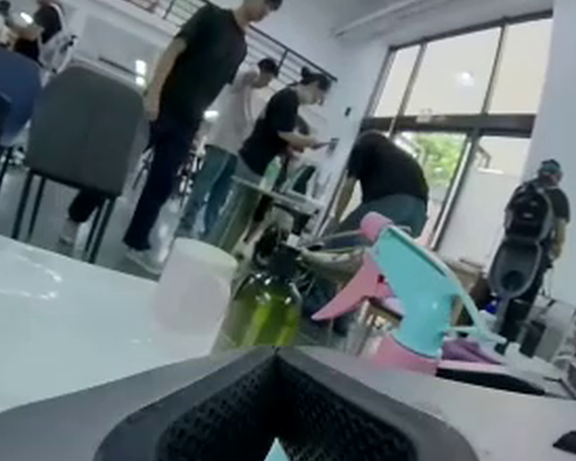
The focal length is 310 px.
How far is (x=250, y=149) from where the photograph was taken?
186.5cm

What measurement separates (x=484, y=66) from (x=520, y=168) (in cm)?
173.2

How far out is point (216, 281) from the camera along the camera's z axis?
340 millimetres

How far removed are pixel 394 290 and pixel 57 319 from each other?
0.936 ft

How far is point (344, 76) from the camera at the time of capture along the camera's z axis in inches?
243.54

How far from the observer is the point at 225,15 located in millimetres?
1324

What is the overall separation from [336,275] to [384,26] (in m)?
5.734

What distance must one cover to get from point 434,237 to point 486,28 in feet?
10.900

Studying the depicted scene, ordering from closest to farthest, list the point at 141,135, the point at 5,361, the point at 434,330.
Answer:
the point at 434,330 → the point at 5,361 → the point at 141,135

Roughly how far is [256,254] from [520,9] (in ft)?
15.774

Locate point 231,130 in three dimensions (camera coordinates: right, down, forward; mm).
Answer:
(-406, -718, 2181)

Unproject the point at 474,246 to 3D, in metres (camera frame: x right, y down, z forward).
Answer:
(2.174, 0.219, 3.457)

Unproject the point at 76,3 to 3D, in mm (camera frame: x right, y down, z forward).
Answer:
(-3427, -3636, 3705)

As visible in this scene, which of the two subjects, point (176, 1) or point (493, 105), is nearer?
point (493, 105)

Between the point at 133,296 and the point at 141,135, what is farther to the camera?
the point at 141,135

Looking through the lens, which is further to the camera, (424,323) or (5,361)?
(5,361)

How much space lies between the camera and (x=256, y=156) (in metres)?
1.854

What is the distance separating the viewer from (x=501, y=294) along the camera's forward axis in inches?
61.01

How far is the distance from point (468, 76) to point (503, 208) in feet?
6.955

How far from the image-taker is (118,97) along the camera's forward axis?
91.9 centimetres

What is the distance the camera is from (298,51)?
19.154 feet

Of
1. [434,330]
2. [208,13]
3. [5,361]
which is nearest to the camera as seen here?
[434,330]

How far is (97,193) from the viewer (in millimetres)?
1056
